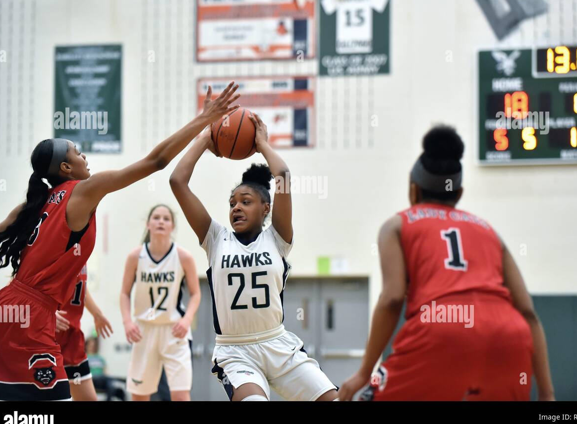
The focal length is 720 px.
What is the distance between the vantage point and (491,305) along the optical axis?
9.37ft

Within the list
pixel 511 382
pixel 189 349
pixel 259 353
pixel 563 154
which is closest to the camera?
pixel 511 382

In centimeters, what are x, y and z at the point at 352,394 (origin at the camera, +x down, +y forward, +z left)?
(73, 288, -26)

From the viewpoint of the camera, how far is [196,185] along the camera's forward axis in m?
8.41

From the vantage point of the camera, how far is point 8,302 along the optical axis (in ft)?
11.5

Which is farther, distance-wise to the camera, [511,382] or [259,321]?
[259,321]

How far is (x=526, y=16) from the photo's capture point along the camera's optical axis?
7.94 meters

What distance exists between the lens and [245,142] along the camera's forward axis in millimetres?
3931

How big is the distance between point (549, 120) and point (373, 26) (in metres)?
2.22

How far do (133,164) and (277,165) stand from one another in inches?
27.7

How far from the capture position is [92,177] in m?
3.51

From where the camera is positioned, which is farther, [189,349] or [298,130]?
[298,130]

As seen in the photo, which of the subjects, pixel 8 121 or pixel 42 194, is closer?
pixel 42 194

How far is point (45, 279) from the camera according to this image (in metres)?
3.58

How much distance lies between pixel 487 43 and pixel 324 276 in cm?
328

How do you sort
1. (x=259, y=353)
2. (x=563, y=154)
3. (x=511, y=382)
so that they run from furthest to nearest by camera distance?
1. (x=563, y=154)
2. (x=259, y=353)
3. (x=511, y=382)

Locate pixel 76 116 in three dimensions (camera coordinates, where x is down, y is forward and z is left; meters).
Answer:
(-1.11, 8.42, 2.46)

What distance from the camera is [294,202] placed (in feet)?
28.2

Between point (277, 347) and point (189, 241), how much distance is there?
5.13 metres

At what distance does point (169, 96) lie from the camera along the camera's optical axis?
8.62 m

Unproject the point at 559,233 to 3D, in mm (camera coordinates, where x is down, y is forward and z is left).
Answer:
(244, 8013, -3026)

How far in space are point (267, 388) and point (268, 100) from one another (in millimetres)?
5206

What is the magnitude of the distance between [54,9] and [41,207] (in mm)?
5478
